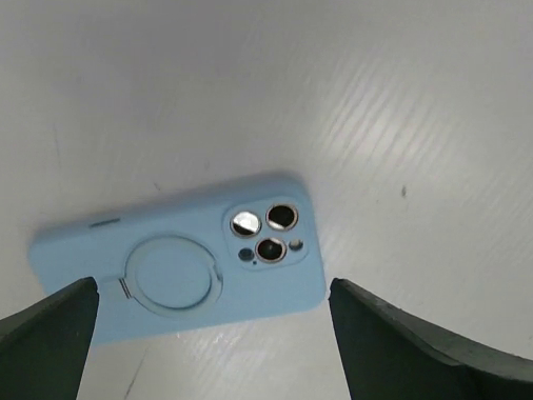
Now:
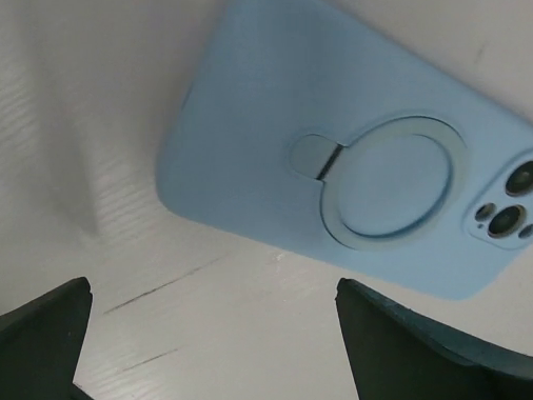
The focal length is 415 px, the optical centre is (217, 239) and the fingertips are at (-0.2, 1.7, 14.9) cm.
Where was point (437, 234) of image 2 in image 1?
[235, 281]
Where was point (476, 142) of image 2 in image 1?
[190, 229]
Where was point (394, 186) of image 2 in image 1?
[175, 275]
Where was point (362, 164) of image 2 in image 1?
[145, 277]
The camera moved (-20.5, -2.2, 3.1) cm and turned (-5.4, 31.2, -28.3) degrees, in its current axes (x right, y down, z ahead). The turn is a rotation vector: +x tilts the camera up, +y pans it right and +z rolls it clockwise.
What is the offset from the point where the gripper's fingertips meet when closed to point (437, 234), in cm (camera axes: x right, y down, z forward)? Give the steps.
In image 1: (235, 281)
Lens distortion: small
Corrected for the turn = (235, 281) rotated by (5.4, -31.2, 28.3) degrees = (-16, 188)
Shift in x = -16 - 437 = -453 px
Pixels from centre = -16 - 217 = -233 px
Depth = (focal length × move right - pixels from centre × move ahead) / shift = (415 × (-20.5) - (-233) × 3.1) / (-453) = (-8507.5 - (-722.3)) / (-453) = -7785.2 / (-453) = 17.2 cm
Right of the camera = (x - centre x) × depth / focal length = (437 - 217) × 17.2 / 415 = 9.1 cm
Down from the camera = (y - centre y) × depth / focal length = (234 - 239) × 17.2 / 415 = -0.2 cm
Offset = (right, down, depth) - fingertips = (9.1, -0.2, 17.2) - (-0.2, 1.7, 14.9) = (9.3, -1.9, 2.3) cm
Between the fingers? no
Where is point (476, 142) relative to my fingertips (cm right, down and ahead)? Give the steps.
In image 1: (190, 229)
Lens distortion: small
Corrected for the turn = (190, 229) rotated by (5.4, -31.2, 28.3) degrees = (-41, 106)
Shift in x = -41 - 476 = -517 px
Pixels from centre = -41 - 217 = -258 px
Depth = (focal length × move right - pixels from centre × move ahead) / shift = (415 × (-20.5) - (-258) × 3.1) / (-517) = (-8507.5 - (-799.8)) / (-517) = -7707.7 / (-517) = 14.9 cm
Right of the camera = (x - centre x) × depth / focal length = (476 - 217) × 14.9 / 415 = 9.3 cm
Down from the camera = (y - centre y) × depth / focal length = (142 - 239) × 14.9 / 415 = -3.5 cm
Offset = (right, down, depth) - fingertips = (9.3, -3.5, 14.9) - (-0.2, 1.7, 14.9) = (9.5, -5.2, 0.0) cm
Between the fingers? no
